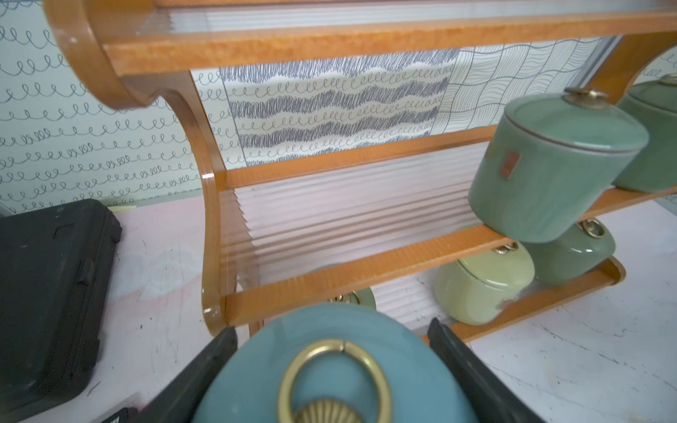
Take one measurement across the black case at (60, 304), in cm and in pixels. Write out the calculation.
True size ≈ 22.7 cm
Edges: (60, 205), (60, 403)
Size in pixels = 403 − 205 = 198 px
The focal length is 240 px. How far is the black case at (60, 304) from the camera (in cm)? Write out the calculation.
Depth = focal length × true size / size in pixels = 240 × 22.7 / 198 = 27.5 cm
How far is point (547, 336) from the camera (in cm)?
30.2
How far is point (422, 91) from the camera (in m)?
0.467
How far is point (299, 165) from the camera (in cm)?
25.2
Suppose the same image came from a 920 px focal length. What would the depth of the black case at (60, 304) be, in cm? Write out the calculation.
Depth = focal length × true size / size in pixels = 920 × 22.7 / 198 = 105.5 cm
